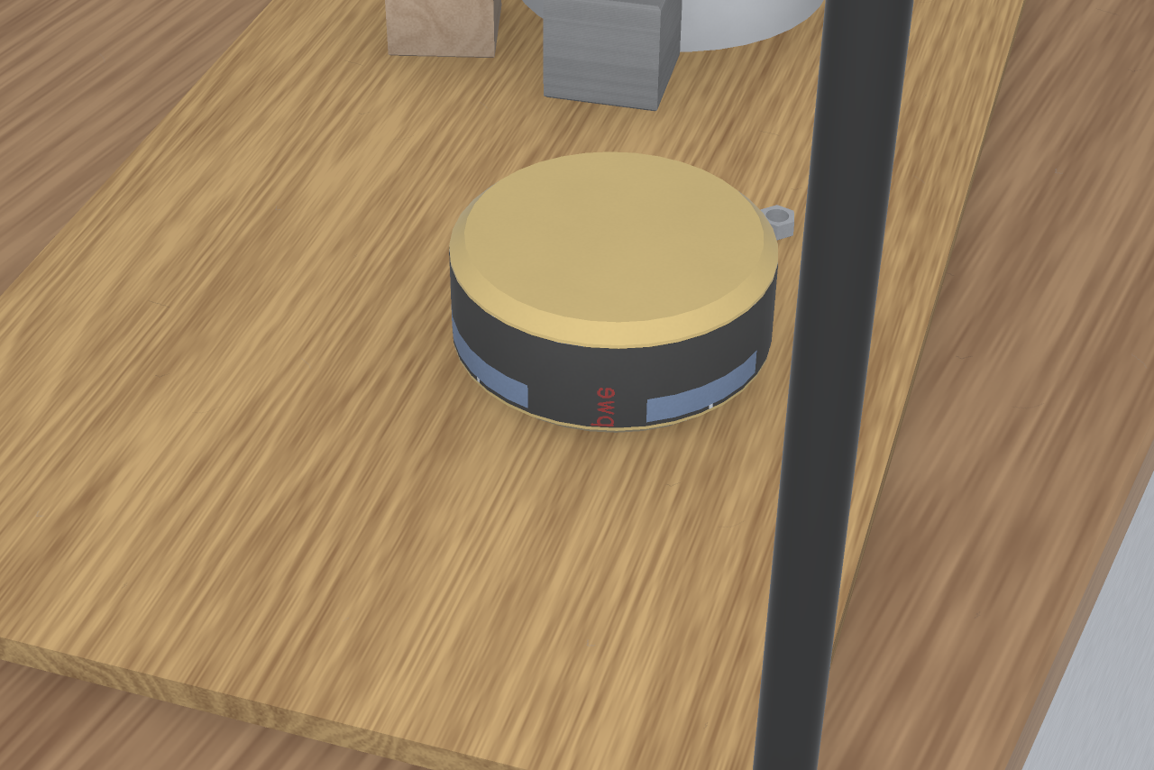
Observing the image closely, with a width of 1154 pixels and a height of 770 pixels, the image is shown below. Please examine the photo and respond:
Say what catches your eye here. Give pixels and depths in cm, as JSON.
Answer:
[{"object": "can", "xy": [612, 291], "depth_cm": 48.9}]

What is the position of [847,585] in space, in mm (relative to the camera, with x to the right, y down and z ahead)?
(63, 47, 460)

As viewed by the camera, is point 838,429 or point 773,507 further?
point 773,507

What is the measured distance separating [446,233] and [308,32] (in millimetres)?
129

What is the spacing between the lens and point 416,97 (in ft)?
2.064

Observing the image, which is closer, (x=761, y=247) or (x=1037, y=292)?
(x=761, y=247)

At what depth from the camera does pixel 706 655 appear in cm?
44.2

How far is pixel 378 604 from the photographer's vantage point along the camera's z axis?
17.87 inches

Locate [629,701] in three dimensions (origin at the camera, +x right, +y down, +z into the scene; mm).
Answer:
(11, 69, 431)

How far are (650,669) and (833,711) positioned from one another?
42mm

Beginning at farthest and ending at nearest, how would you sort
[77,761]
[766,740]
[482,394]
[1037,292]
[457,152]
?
[457,152] → [1037,292] → [482,394] → [77,761] → [766,740]

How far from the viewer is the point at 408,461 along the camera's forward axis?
1.616 ft

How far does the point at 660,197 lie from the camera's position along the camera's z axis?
522 mm

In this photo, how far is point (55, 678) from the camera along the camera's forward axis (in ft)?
1.463

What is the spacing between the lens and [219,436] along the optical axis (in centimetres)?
49.9

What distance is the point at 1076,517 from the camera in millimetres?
490

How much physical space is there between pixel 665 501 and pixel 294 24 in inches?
10.40

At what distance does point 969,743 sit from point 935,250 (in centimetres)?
17.7
